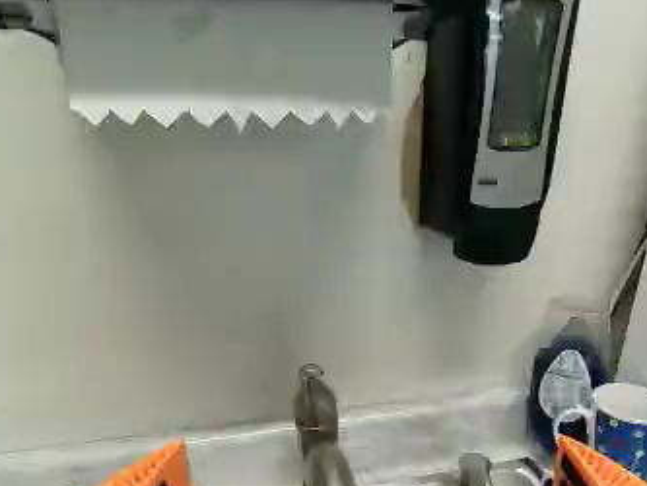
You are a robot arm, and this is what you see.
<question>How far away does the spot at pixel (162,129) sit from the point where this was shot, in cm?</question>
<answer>49.9</answer>
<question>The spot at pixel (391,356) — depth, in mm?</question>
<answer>595</answer>
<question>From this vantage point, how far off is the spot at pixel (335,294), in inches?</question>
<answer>22.2</answer>
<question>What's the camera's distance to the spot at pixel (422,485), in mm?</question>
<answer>568</answer>
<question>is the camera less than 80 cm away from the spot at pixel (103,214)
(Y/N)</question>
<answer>Y</answer>
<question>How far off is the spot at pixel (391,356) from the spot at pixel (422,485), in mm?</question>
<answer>182</answer>
